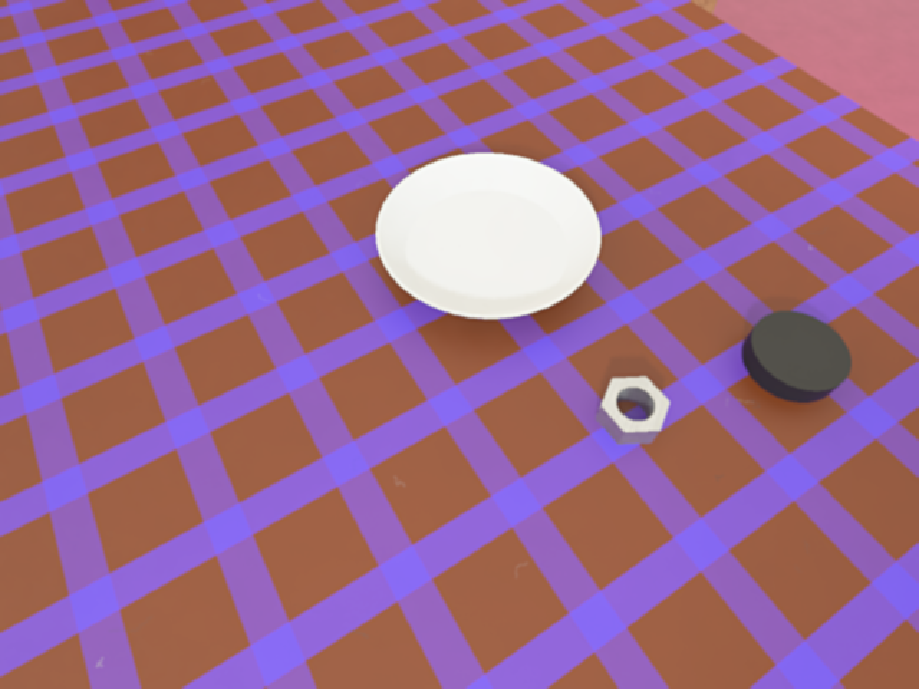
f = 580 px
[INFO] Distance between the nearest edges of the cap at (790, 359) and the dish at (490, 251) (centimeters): 7.9
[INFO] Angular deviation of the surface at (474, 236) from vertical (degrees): 90
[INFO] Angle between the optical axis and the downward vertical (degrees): 33
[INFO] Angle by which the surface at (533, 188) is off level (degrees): 45
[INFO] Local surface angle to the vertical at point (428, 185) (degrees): 43
